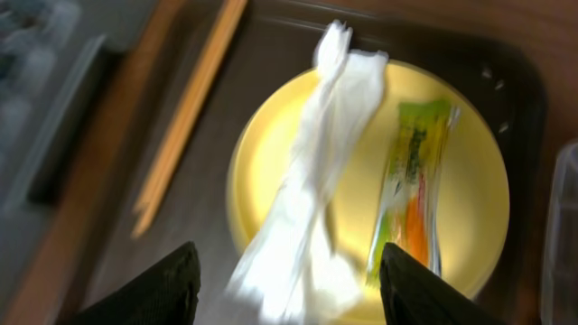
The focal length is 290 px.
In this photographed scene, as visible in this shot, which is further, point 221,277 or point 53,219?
point 53,219

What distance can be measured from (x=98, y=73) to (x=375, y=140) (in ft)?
0.783

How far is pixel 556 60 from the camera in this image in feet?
0.743

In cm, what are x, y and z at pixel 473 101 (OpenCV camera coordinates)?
(14.6, -4.6, 22.6)

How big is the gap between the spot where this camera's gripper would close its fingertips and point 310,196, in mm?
100

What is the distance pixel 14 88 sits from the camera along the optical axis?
19.8cm

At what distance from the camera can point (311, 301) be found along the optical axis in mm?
189

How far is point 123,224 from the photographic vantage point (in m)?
0.237

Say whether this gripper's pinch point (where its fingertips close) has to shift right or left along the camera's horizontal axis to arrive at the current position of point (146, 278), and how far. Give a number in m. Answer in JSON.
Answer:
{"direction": "left", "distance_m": 0.033}

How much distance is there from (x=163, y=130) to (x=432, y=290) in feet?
0.773

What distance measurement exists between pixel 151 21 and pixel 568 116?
14.00 inches

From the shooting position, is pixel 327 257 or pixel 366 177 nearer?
pixel 327 257

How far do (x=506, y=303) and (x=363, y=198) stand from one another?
0.383 ft

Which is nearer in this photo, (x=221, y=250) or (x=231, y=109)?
(x=221, y=250)

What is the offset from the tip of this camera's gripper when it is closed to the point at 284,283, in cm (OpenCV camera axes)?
(-0.1, 4.0, 8.4)

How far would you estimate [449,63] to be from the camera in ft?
0.768

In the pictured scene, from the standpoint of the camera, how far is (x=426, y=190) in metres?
0.201

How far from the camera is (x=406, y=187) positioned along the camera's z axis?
20.3 centimetres

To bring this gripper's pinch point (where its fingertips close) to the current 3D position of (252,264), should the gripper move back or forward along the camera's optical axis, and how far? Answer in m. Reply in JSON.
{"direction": "forward", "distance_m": 0.087}

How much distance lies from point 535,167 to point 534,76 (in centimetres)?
7.1

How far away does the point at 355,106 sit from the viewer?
207mm

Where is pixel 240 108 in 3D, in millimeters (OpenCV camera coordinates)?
(-38, -44, 246)

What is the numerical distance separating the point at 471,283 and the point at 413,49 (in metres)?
0.180

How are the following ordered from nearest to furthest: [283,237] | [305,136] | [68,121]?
[283,237] < [305,136] < [68,121]

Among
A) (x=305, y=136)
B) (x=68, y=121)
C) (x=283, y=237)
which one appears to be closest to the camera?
(x=283, y=237)

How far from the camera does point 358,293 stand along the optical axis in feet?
0.663

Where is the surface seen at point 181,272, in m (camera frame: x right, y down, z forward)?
(-0.029, 0.031, 0.080)
